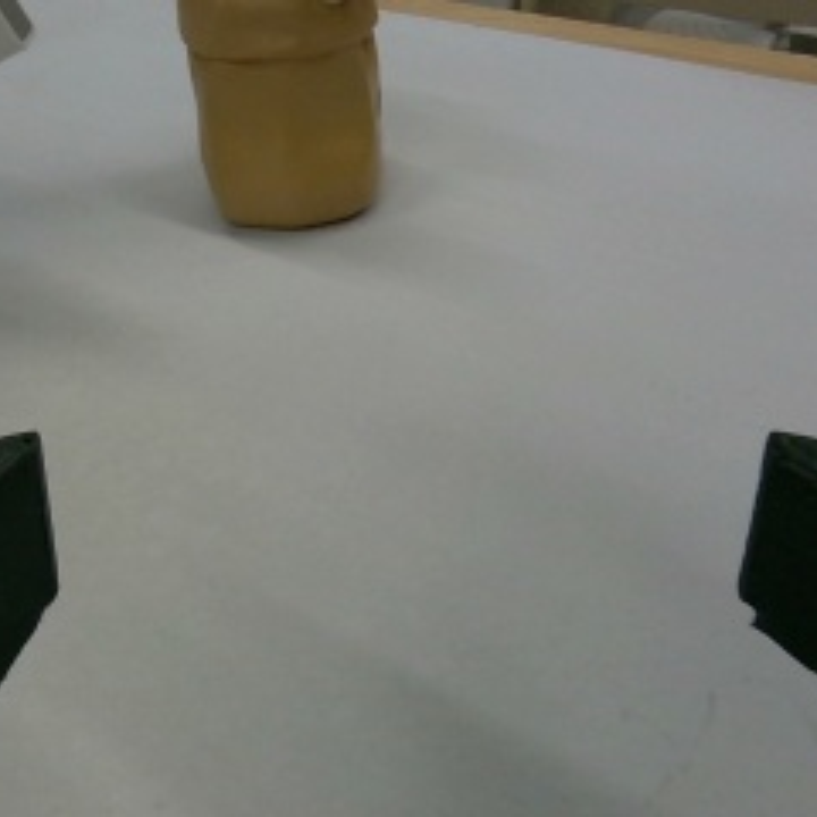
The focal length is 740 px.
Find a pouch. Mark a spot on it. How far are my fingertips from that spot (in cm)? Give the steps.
Where the fingertips would meet: pixel (387, 451), depth ~ 11.2 cm
Pouch: pixel (287, 110), depth ~ 23.7 cm
Forward = object depth - fingertip depth = 23.7 - 11.2 = 12.5 cm
Right of the fingertips ~ -2.2 cm
Down from the fingertips ~ -10.2 cm
Distance = sqrt(forward**2 + right**2 + down**2) = sqrt(12.5**2 + (-2.2)**2 + (-10.2)**2) = 16.3 cm
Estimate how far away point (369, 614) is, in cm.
16.0
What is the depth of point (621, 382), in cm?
20.5
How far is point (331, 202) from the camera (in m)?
0.260
